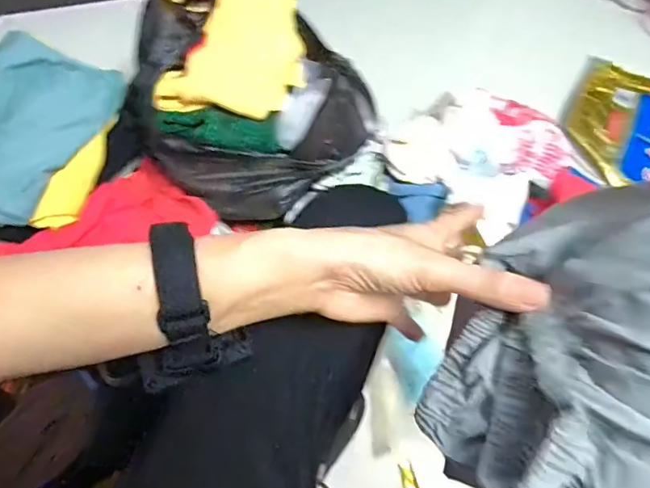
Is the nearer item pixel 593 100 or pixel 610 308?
pixel 610 308

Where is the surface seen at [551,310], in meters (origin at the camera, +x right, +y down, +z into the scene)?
(0.111, 0.032, 0.257)

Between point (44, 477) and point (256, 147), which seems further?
point (256, 147)

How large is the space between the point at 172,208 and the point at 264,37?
0.930ft

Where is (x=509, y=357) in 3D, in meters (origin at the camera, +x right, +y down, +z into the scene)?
(0.095, 0.058, 0.270)

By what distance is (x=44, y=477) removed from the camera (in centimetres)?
52.5

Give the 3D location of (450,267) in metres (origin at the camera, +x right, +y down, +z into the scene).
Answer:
(0.067, 0.012, 0.274)

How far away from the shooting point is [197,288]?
0.266 metres

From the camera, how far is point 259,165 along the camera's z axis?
0.684 metres

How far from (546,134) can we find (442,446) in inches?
29.25

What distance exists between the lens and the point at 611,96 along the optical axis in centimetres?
115.9

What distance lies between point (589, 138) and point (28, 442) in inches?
40.62

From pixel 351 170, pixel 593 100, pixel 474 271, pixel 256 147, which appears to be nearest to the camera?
pixel 474 271

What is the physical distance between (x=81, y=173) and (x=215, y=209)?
0.620ft

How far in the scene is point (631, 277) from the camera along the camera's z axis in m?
0.228

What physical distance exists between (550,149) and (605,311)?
715 millimetres

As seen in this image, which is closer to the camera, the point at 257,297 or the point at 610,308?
the point at 610,308

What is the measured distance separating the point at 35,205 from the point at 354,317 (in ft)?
1.667

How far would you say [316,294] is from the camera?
287 millimetres

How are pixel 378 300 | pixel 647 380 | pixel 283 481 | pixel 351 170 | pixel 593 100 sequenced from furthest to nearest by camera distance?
pixel 593 100 > pixel 351 170 > pixel 283 481 > pixel 378 300 > pixel 647 380

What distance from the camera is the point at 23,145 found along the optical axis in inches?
24.29

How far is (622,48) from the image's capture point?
1.426 metres

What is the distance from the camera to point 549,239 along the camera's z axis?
272mm
